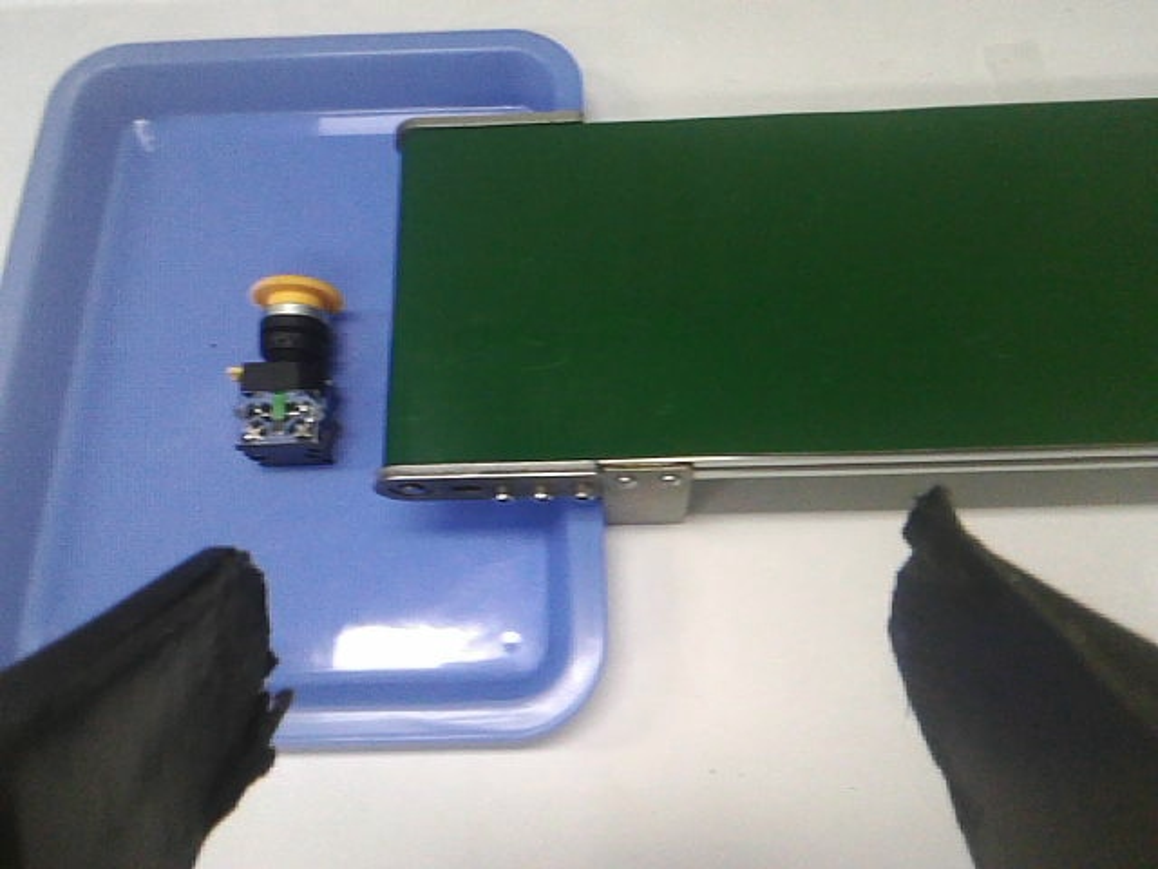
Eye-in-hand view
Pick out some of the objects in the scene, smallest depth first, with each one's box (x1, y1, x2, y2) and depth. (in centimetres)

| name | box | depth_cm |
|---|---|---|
| dark green panel | [387, 100, 1158, 465] | 33.5 |
| blue plastic tray | [0, 31, 606, 748] | 45.0 |

